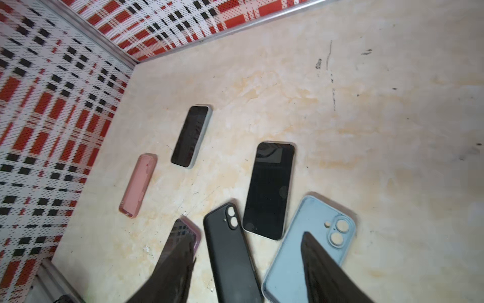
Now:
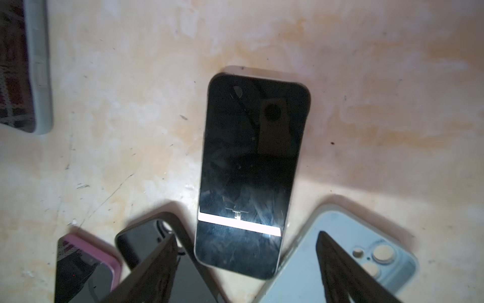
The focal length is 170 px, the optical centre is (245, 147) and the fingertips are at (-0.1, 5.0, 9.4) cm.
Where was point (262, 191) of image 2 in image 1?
[275, 187]
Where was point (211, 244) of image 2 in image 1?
[250, 219]
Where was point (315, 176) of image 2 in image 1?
[301, 183]
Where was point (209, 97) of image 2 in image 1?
[257, 151]
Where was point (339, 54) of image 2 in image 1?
[305, 134]
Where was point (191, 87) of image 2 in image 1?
[250, 148]
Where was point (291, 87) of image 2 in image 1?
[286, 145]
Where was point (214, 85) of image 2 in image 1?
[259, 146]
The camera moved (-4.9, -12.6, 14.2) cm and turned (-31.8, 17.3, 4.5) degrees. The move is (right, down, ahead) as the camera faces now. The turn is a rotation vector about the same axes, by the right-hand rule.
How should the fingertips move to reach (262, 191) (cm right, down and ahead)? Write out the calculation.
In image 1: (275, 187)
Lens distortion: small
Without the rotation = (275, 187) rotated by (31.8, -17.3, -4.5) degrees = (221, 89)
Shift in y = 89 - 191 = -102 px
Pixels from centre = 89 - 147 = -58 px
Depth = (focal length · move down - pixels from centre · move ahead) / shift = (170 · (-12.6) - (-58) · 14.2) / (-102) = (-2142 - (-823.6)) / (-102) = -1318.4 / (-102) = 12.9 cm
Right of the camera ≈ 1.3 cm
Down from the camera ≈ 3.1 cm
From the fingertips = (right, down, depth) - fingertips = (1.3, 3.1, 12.9) - (-0.1, 5.0, 9.4) = (1.4, -1.9, 3.5) cm
Would the fingertips close on that exact spot? no
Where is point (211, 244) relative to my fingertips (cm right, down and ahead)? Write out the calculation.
In image 1: (250, 219)
Lens distortion: small
Without the rotation = (250, 219) rotated by (31.8, -17.3, -4.5) degrees = (199, 122)
Shift in y = 122 - 244 = -122 px
Pixels from centre = 122 - 147 = -25 px
Depth = (focal length · move down - pixels from centre · move ahead) / shift = (170 · (-12.6) - (-25) · 14.2) / (-122) = (-2142 - (-355)) / (-122) = -1787 / (-122) = 14.6 cm
Right of the camera ≈ -2.9 cm
Down from the camera ≈ 7.8 cm
From the fingertips = (right, down, depth) - fingertips = (-2.9, 7.8, 14.6) - (-0.1, 5.0, 9.4) = (-2.8, 2.8, 5.2) cm
Would the fingertips close on that exact spot? no
